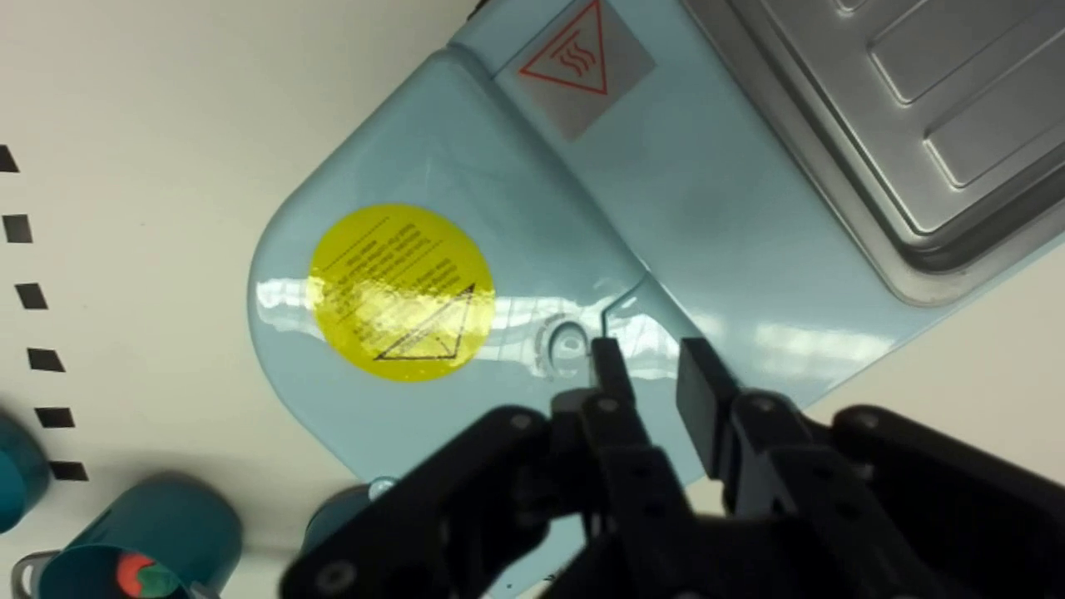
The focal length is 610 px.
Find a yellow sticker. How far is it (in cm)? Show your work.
Position in the image: (402, 293)
Edges: (315, 249), (487, 335)
Size in the image = √((487 - 315)² + (335 - 249)²) = 192 px
Actual size ≈ 6.5 cm
Depth = focal length × actual size / size in the image = 610 × 6.5 / 192 = 20.7 cm
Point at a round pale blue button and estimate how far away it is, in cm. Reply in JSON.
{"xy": [568, 348], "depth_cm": 21.4}
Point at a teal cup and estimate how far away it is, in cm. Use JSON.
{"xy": [158, 515], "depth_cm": 46.7}
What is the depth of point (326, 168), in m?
0.20
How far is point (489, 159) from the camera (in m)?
0.19
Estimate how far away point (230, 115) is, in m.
0.39
